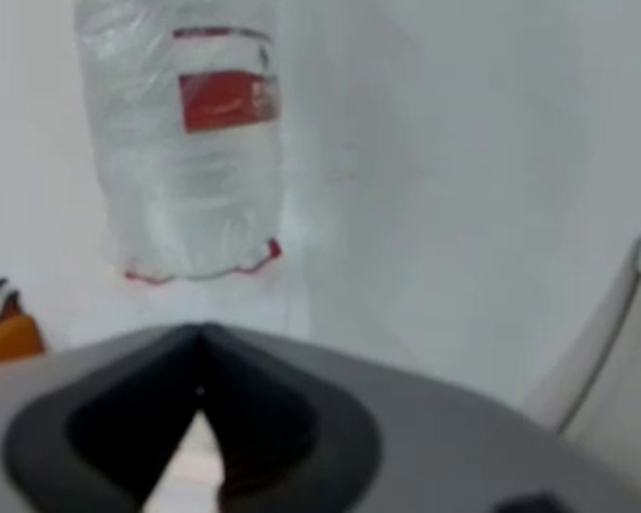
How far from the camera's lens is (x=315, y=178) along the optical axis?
516 millimetres

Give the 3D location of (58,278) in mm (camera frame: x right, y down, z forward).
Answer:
(-650, 97, 628)

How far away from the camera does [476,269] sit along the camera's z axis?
59.6 centimetres

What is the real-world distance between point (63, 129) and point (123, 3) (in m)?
0.455

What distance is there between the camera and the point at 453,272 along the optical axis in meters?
0.596

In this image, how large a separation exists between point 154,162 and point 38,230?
618 mm

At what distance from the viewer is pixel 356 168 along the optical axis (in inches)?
20.12

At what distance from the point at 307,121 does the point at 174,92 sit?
0.275 metres

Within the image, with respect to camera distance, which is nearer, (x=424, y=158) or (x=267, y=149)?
(x=267, y=149)

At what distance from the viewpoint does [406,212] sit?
0.545 meters

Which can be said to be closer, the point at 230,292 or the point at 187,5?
the point at 187,5

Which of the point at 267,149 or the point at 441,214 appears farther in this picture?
the point at 441,214

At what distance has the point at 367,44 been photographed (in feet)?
1.397

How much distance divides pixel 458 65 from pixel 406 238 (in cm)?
28.9

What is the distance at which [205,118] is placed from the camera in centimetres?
25.1

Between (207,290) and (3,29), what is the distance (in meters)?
0.791

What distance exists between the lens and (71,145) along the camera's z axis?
0.475m

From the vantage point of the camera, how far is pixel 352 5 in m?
0.398

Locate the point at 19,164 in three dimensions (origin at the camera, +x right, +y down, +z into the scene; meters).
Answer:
(-0.703, -0.186, 0.487)

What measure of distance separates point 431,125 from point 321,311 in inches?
14.92

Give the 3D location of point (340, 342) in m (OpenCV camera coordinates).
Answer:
(0.043, 0.171, 0.668)
